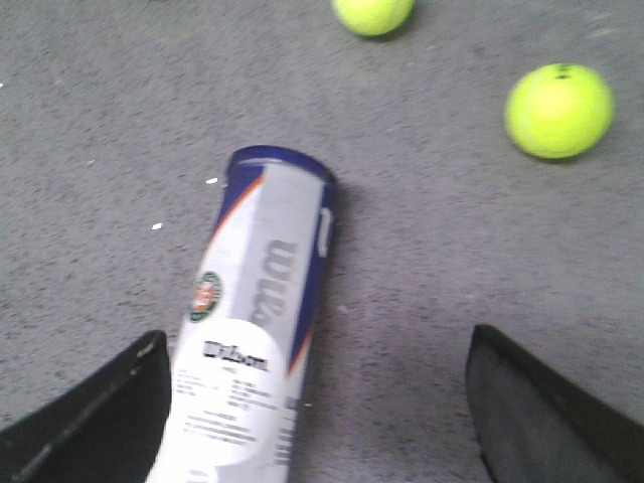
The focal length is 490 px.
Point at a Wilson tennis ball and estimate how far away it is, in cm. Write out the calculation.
Location: (559, 106)
Edges: (559, 63), (559, 157)
Size in the image = 157 - 63 = 94 px
Actual size ~ 6.5 cm
Depth = focal length * actual size / size in the image = 490 * 6.5 / 94 = 33.9 cm
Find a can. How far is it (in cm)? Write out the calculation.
Location: (239, 357)
Edges: (190, 309), (311, 335)
Size in the image = sqrt((311 - 190)**2 + (335 - 309)**2) = 124 px
Actual size ~ 7.2 cm
Depth = focal length * actual size / size in the image = 490 * 7.2 / 124 = 28.5 cm
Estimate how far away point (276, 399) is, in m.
0.265
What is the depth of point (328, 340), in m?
0.335
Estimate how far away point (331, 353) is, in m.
0.332
